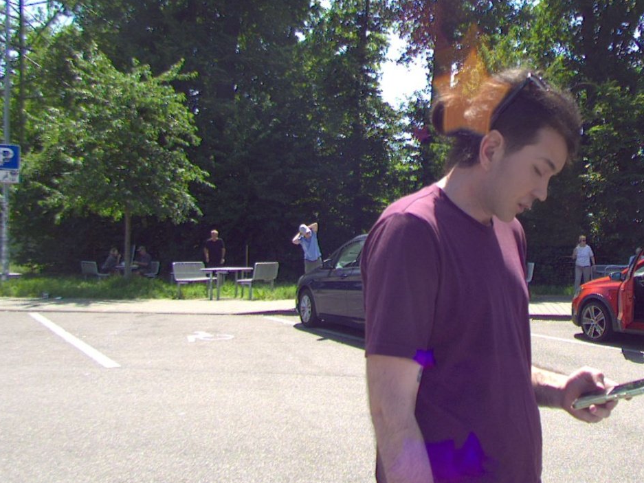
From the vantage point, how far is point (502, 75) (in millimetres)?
1332

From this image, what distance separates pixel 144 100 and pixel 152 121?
38.5 inches

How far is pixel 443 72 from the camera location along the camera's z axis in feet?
4.58

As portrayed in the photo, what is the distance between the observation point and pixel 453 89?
134 centimetres

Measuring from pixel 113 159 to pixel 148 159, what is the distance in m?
0.98

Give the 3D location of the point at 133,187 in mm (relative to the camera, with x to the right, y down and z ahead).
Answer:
(-4804, -1354, 18776)

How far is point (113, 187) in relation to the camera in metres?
19.0

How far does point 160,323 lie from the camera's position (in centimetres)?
1240

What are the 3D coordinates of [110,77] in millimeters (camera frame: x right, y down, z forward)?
(-5355, -4072, 18594)

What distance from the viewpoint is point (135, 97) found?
18467 mm

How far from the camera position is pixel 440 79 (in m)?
1.41

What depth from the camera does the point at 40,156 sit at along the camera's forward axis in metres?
31.5

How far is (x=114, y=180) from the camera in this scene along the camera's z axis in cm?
1848

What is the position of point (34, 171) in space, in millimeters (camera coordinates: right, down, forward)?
(-12590, -3007, 32548)

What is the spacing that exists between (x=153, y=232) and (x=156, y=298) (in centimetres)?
1439

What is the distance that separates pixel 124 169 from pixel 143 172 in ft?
1.53
